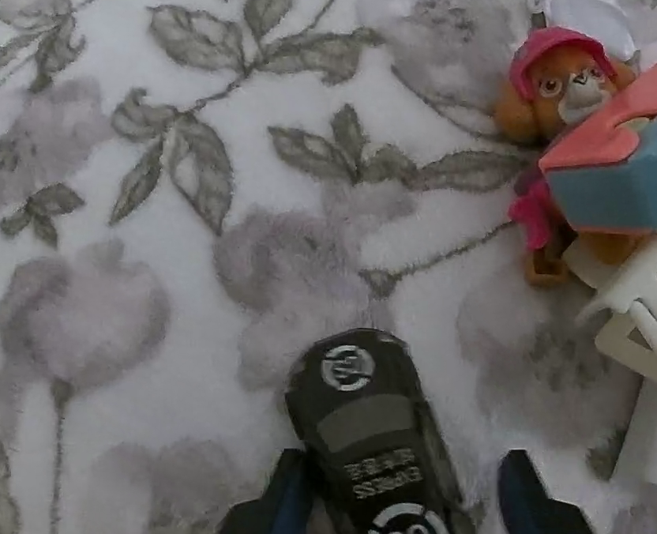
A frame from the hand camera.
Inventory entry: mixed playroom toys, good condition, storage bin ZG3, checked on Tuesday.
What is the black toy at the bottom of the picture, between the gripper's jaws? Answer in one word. Car
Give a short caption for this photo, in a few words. Gripper over toys on floral fabric
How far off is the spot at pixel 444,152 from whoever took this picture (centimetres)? 15.0
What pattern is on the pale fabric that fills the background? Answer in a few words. Grey flowers and leaves
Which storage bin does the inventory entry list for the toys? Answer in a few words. ZG3
